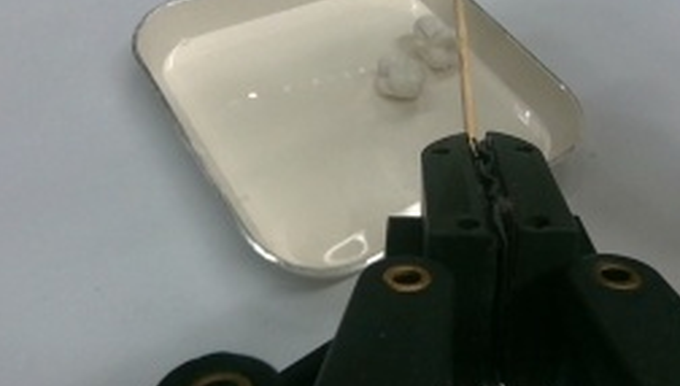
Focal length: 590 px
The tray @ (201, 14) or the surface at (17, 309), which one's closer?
The surface at (17, 309).

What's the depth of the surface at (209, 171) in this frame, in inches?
8.4 in.

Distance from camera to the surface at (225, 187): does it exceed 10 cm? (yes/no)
Yes.

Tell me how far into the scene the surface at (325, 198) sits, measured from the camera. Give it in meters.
0.227 m.

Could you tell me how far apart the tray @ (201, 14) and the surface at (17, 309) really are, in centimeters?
14.0 cm.

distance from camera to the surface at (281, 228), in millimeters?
218 mm.

